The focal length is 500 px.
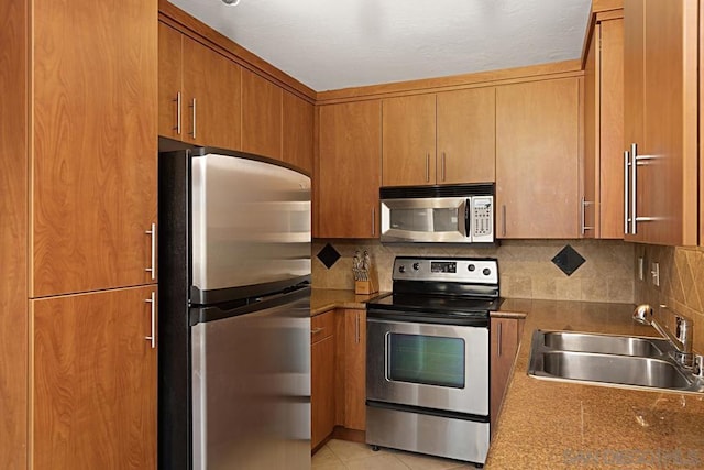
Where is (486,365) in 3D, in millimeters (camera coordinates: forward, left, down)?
(2725, -731, 710)

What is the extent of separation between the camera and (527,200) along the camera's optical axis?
9.65ft

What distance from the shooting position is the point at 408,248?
3.53 meters

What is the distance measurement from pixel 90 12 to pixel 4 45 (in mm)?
254

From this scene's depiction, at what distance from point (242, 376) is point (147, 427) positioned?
34 centimetres

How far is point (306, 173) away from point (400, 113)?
3.77 ft

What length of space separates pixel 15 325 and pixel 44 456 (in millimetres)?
347

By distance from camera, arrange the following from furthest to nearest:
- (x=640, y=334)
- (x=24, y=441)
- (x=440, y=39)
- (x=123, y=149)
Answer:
(x=440, y=39) > (x=640, y=334) > (x=123, y=149) > (x=24, y=441)

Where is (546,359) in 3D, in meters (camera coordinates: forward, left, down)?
(1.86, -0.72, 0.46)

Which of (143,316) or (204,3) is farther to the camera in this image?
(204,3)

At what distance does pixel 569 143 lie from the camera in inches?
112

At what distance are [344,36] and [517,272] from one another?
6.02 feet

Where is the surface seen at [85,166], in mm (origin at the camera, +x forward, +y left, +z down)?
(1422, 755, -193)

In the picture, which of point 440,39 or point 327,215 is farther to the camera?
point 327,215

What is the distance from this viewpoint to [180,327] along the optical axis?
5.45 feet

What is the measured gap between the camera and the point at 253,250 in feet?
6.09

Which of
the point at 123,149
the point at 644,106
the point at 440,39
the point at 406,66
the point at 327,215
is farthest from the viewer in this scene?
the point at 327,215

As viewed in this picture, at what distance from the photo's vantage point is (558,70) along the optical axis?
284 centimetres

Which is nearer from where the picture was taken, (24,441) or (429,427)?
(24,441)

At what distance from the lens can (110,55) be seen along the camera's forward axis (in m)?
1.52

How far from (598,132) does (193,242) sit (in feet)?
5.63

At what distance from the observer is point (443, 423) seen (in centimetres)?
282

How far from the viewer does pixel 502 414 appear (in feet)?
3.94
